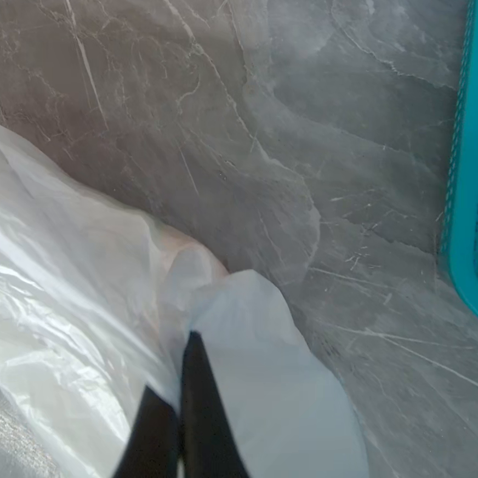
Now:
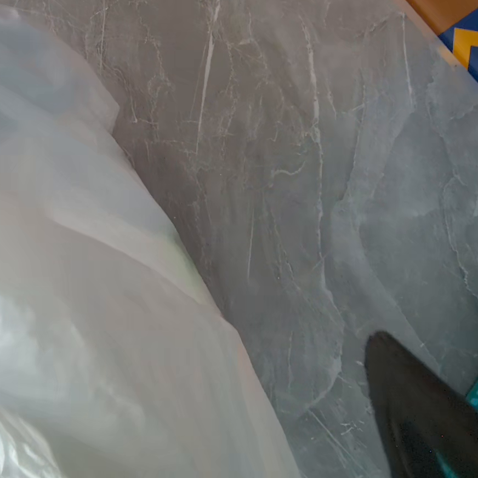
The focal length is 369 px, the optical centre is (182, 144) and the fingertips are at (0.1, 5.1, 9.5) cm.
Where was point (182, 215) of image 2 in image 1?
[120, 184]
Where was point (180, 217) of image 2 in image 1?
[119, 186]
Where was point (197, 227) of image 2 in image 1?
[136, 184]
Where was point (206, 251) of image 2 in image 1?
[153, 197]
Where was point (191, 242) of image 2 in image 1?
[137, 199]
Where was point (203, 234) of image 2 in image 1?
[143, 187]
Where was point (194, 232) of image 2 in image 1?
[136, 190]
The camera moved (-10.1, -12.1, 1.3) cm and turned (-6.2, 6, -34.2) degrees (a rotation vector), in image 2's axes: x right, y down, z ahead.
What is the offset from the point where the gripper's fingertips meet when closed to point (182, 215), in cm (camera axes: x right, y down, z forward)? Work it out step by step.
Same point in image 1: (120, 184)
Lens distortion: small
Without the rotation = (120, 184) rotated by (6.2, -6, 34.2) degrees = (81, 93)
Parallax in y = 93 - 215 = -122 px
Pixels from centre = 93 - 144 = -51 px
Depth = (focal length · move down - pixels from centre · move ahead) / parallax = (369 · (-12.1) - (-51) · 1.3) / (-122) = (-4464.9 - (-66.3)) / (-122) = -4398.6 / (-122) = 36.1 cm
Right of the camera ≈ 0.0 cm
Down from the camera ≈ 6.4 cm
Offset = (right, down, depth) - fingertips = (0.0, 6.4, 36.1) - (0.1, 5.1, 9.5) = (-0.1, 1.3, 26.6) cm
Would closing now pinch that exact spot? no
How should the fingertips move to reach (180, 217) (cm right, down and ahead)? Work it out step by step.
Same point in image 1: (119, 186)
Lens distortion: small
Without the rotation = (119, 186) rotated by (6.2, -6, 34.2) degrees = (79, 94)
Parallax in y = 94 - 217 = -123 px
Pixels from centre = 94 - 144 = -50 px
Depth = (focal length · move down - pixels from centre · move ahead) / parallax = (369 · (-12.1) - (-50) · 1.3) / (-123) = (-4464.9 - (-65)) / (-123) = -4399.9 / (-123) = 35.8 cm
Right of the camera ≈ -0.2 cm
Down from the camera ≈ 6.6 cm
Offset = (right, down, depth) - fingertips = (-0.2, 6.6, 35.8) - (0.1, 5.1, 9.5) = (-0.3, 1.5, 26.3) cm
Would closing now pinch that exact spot? no
